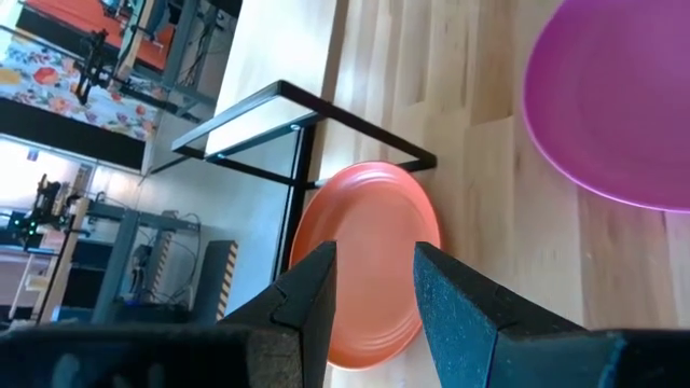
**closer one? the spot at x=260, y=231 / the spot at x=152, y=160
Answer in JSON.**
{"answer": "spot at x=260, y=231"}

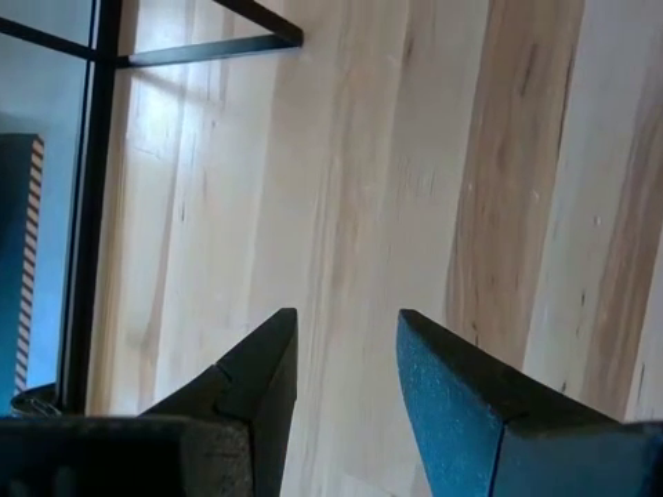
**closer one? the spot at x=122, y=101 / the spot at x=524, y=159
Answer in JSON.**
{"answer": "spot at x=524, y=159"}

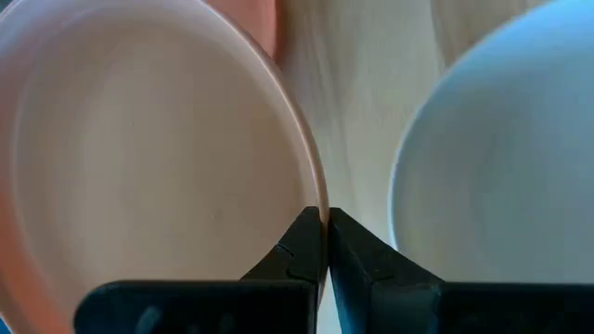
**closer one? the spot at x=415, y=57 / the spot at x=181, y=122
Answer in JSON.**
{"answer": "spot at x=181, y=122"}

